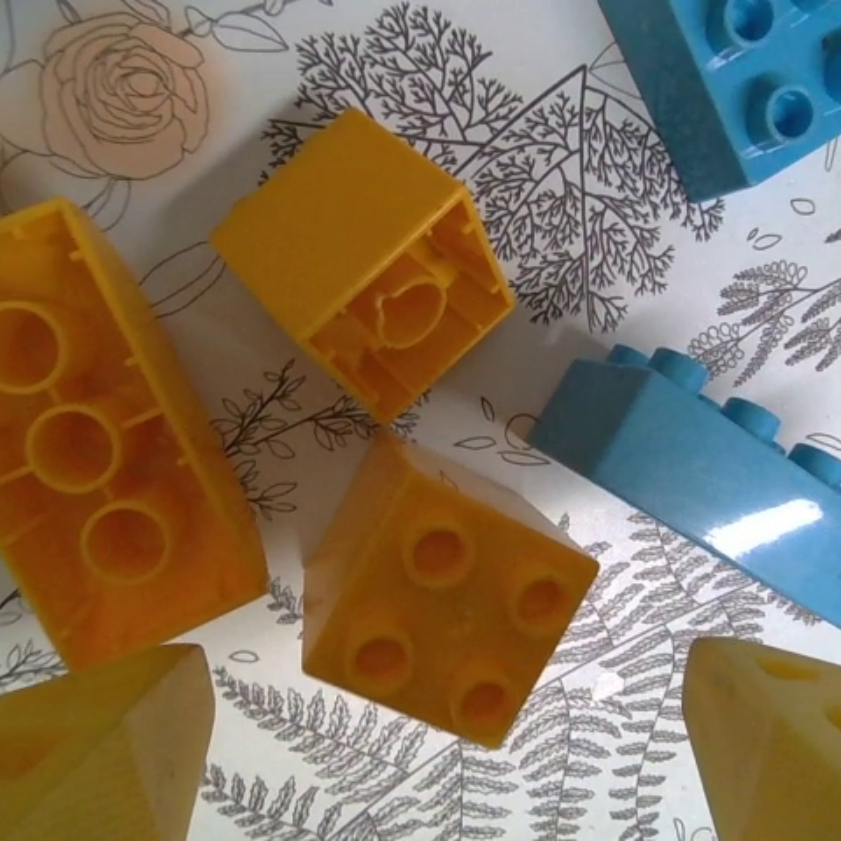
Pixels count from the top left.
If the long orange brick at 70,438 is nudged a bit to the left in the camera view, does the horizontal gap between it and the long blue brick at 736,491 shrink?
no
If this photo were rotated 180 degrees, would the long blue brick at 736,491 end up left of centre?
yes
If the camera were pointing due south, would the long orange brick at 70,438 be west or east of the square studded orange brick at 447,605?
east
